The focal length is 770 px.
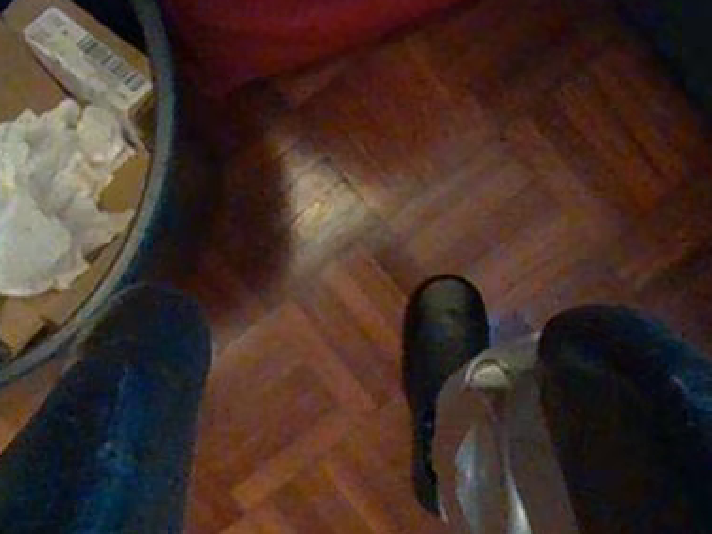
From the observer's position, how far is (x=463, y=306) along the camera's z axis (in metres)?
0.622

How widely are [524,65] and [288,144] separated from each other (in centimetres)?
20.7

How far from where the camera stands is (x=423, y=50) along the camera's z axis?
657mm

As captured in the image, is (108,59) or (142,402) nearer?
(142,402)

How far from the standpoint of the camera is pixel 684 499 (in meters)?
0.069

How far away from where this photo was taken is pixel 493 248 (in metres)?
0.647

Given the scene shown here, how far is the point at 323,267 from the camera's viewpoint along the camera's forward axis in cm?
65.1

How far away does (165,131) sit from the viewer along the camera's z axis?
367mm

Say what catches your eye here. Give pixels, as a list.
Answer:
- bin (152, 65)

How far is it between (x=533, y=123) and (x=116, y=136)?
33.7 cm

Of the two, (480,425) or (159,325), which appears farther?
(480,425)

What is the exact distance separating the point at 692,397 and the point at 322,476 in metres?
0.605

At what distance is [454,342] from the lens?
0.602 meters

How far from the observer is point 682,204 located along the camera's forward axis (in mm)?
649

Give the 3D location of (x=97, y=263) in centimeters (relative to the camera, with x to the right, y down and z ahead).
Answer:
(-16.9, -0.3, 49.2)

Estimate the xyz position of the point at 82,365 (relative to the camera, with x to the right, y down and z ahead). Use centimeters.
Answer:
(-2.7, 1.0, 7.5)

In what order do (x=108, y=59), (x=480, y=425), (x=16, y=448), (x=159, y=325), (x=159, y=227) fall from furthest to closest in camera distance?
(x=108, y=59) > (x=159, y=227) > (x=480, y=425) > (x=159, y=325) > (x=16, y=448)

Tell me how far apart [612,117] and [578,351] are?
1.969ft
